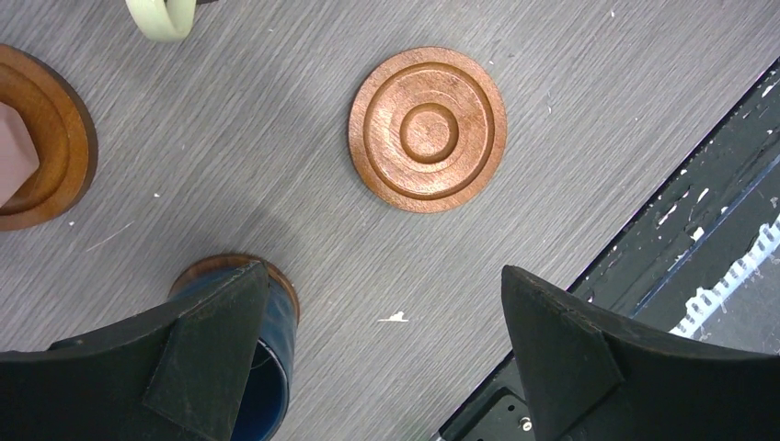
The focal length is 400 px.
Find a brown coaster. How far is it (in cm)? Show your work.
Pixel: (429, 115)
Edges: (427, 47), (427, 212)
Span in pixels = 212 - 47 = 165 px
True span ~ 10.9 cm
Depth = focal length * true span / span in pixels = 400 * 10.9 / 165 = 26.4 cm
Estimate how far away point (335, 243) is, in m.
0.286
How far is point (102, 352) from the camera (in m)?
0.066
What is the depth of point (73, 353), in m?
0.063
